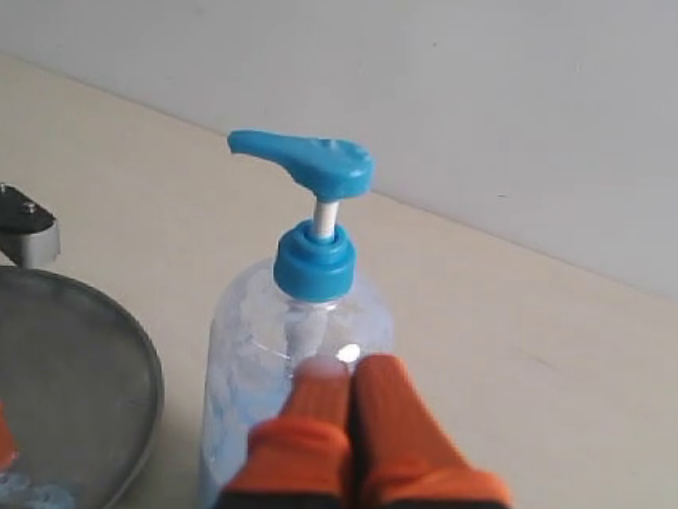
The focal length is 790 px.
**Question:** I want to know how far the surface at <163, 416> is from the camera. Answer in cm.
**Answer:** 53 centimeters

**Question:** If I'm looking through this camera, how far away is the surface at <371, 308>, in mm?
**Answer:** 365 millimeters

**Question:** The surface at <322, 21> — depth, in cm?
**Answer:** 70 centimeters

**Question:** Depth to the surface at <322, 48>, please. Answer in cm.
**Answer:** 71 centimeters

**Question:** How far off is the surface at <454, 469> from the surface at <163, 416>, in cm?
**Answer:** 47 centimeters

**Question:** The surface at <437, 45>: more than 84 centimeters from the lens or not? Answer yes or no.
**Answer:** no

